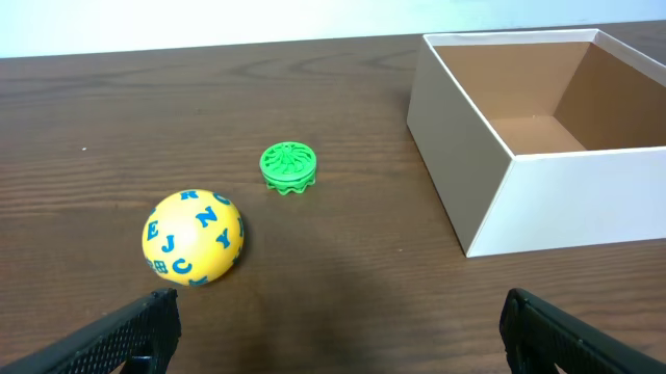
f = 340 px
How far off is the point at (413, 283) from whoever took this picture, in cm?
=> approx. 25.1 centimeters
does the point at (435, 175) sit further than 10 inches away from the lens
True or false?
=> true
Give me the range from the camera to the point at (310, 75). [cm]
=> approx. 48.0 centimeters
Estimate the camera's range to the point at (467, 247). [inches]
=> approx. 10.3 inches
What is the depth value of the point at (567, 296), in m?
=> approx. 0.244 meters
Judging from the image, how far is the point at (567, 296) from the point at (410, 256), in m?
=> approx. 0.115 meters
